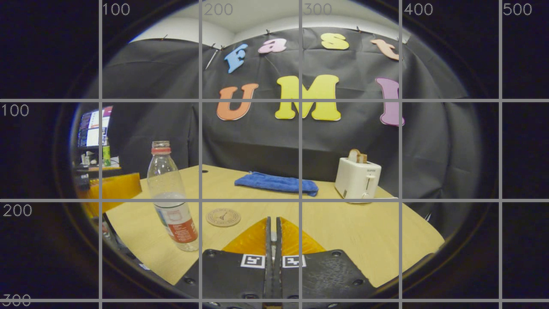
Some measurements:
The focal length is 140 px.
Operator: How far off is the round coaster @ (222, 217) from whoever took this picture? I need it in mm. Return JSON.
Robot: {"answer_mm": 331}
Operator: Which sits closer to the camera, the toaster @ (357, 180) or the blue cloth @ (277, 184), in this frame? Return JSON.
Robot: {"answer": "toaster"}
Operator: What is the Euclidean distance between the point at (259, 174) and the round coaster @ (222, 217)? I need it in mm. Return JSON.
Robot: {"answer_mm": 422}
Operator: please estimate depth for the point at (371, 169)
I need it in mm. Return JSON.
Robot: {"answer_mm": 408}
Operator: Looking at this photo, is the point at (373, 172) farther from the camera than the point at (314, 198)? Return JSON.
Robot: {"answer": false}
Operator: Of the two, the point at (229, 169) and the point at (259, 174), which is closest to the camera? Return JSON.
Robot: {"answer": "point at (259, 174)"}
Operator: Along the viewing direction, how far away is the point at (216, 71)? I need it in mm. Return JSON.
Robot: {"answer_mm": 1001}
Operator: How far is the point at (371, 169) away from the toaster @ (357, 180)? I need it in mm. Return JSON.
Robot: {"answer_mm": 68}
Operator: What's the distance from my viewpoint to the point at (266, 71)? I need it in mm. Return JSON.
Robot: {"answer_mm": 782}
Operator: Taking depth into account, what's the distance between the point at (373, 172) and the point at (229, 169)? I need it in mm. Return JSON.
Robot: {"answer_mm": 804}
